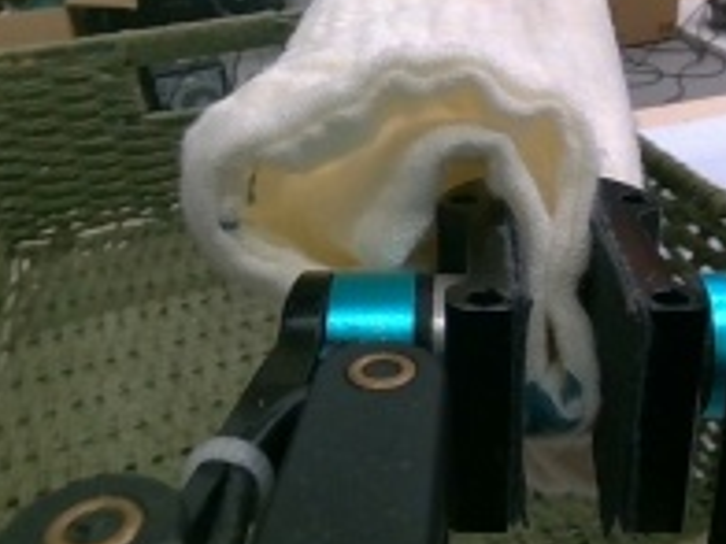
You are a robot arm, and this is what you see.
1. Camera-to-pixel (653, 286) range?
approximately 7.9 centimetres
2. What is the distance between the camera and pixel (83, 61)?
approximately 42.8 centimetres
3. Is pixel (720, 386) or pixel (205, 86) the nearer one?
pixel (720, 386)
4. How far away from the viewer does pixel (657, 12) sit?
approximately 250.6 centimetres
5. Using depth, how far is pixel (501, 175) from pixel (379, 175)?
approximately 2.3 centimetres
